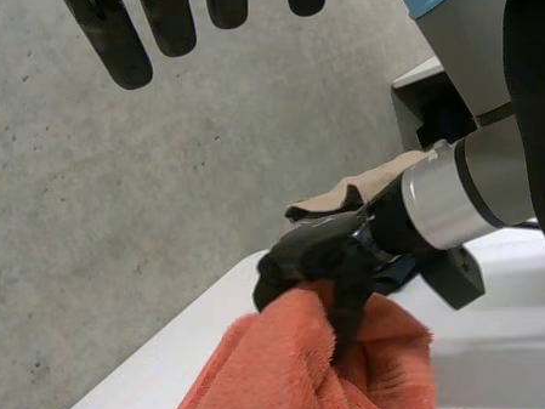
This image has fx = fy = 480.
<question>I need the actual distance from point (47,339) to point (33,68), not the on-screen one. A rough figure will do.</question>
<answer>39 cm</answer>
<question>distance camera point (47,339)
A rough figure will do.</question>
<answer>70 cm</answer>
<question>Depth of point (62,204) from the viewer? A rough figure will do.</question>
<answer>74 cm</answer>
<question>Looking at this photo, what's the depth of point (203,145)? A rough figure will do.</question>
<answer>97 cm</answer>
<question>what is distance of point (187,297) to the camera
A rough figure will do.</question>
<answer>89 cm</answer>
